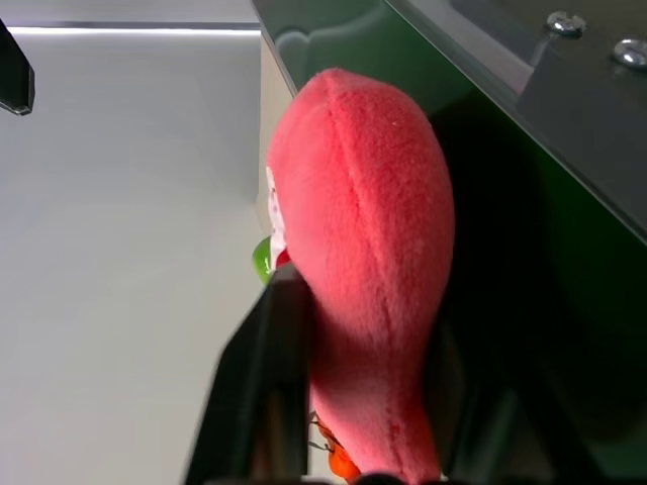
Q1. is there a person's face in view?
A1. no, there isn't

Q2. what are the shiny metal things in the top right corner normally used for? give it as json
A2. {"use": "fastening parts together"}

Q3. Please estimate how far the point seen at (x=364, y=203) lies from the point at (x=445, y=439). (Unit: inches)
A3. 1.8 inches

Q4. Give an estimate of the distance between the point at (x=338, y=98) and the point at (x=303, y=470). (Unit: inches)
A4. 2.5 inches

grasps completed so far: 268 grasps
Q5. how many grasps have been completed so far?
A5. 268 grasps have been completed so far.

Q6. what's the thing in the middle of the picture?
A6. a pinkish-red plush toy

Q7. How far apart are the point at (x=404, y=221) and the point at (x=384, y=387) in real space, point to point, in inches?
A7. 1.2 inches

